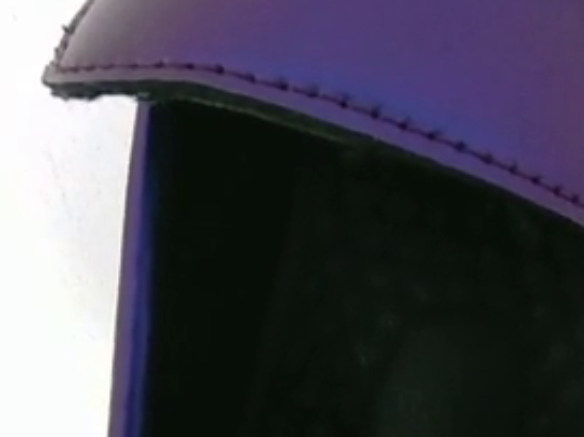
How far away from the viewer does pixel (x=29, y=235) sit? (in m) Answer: 0.203 m
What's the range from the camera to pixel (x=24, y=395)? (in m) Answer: 0.208 m
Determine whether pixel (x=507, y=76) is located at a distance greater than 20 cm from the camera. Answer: no
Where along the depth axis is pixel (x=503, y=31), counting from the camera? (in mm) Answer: 78 mm
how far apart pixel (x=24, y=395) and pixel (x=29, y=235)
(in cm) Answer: 3.8 cm
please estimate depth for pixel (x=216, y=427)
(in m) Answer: 0.134 m
